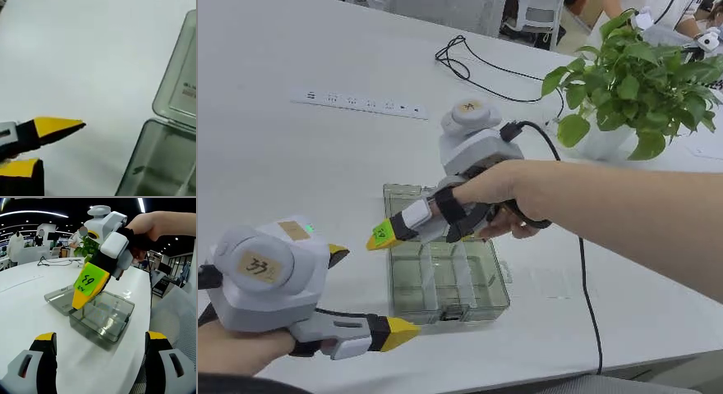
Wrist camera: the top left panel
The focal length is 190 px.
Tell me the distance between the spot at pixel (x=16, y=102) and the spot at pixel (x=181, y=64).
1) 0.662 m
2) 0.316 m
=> 2) 0.316 m
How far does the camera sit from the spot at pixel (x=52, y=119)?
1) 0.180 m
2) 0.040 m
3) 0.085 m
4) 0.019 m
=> 1) 0.180 m
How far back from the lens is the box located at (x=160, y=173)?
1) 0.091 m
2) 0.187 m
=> 2) 0.187 m
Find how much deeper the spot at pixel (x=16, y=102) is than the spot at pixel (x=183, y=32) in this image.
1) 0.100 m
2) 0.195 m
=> 2) 0.195 m
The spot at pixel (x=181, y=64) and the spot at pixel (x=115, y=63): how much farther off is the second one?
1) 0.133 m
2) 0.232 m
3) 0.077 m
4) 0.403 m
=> 3) 0.077 m
